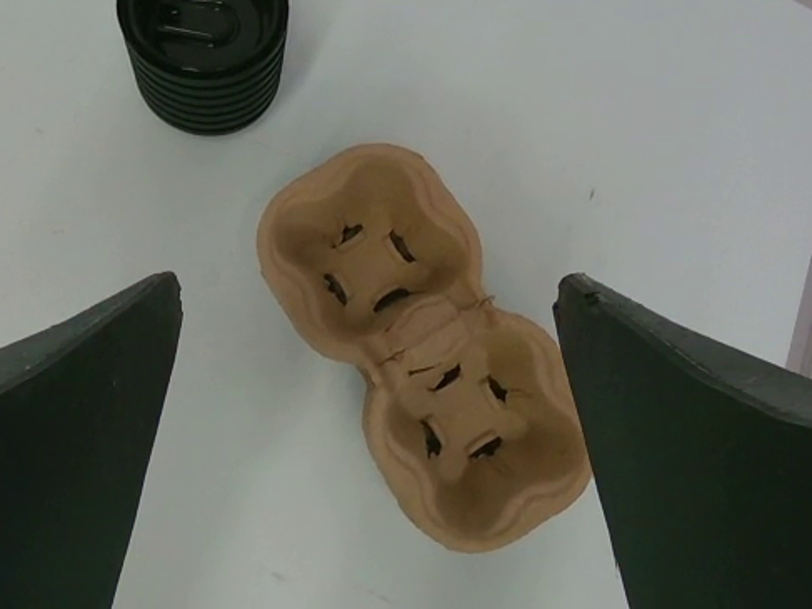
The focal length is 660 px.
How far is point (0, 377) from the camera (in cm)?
8.7
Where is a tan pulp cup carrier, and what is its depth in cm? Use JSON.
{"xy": [369, 246], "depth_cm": 37.9}
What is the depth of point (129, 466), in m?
0.119
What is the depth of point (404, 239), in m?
0.374
